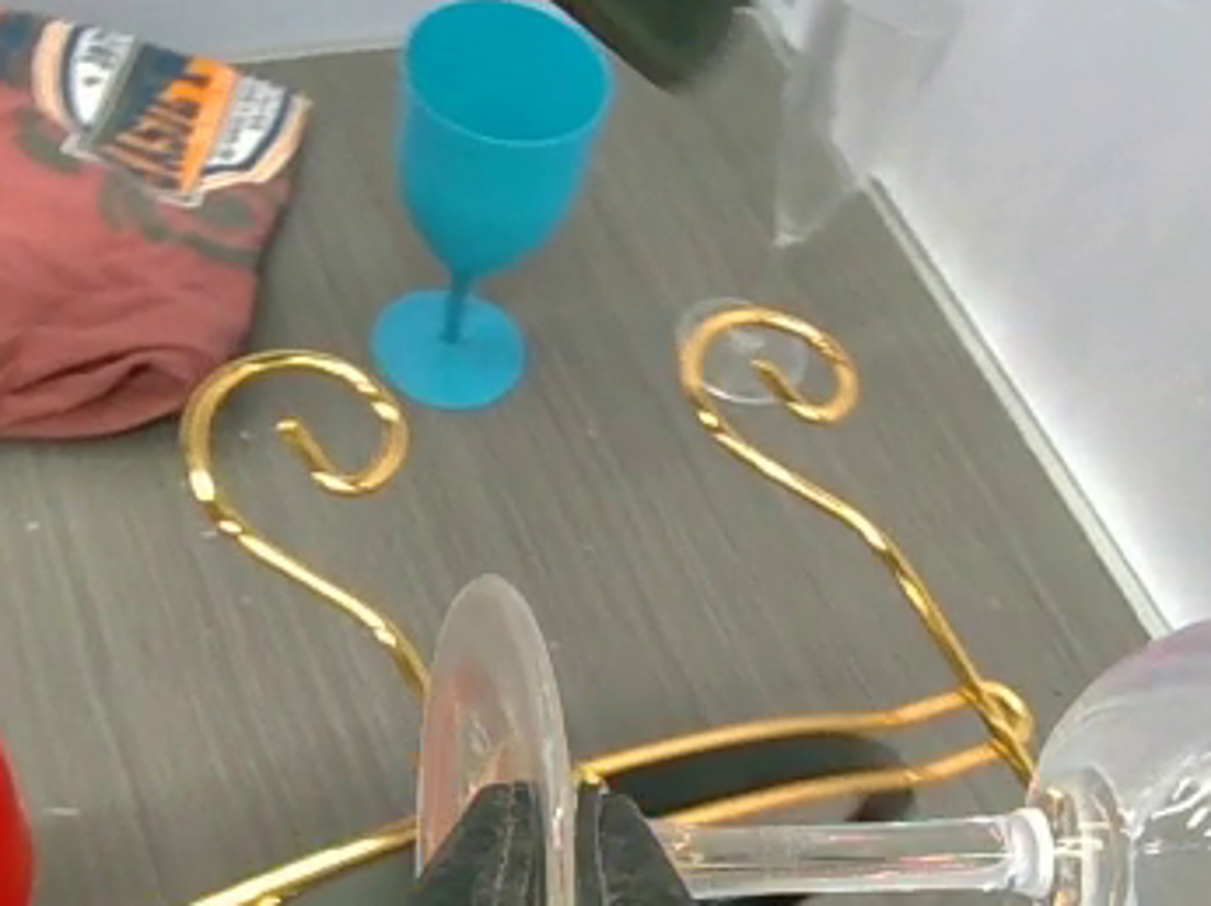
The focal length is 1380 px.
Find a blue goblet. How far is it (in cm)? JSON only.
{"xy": [509, 82], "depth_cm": 57.2}
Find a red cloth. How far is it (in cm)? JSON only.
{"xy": [43, 236], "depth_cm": 59.6}
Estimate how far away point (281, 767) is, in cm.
54.8
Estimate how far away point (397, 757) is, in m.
0.561
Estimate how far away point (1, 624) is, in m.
0.555
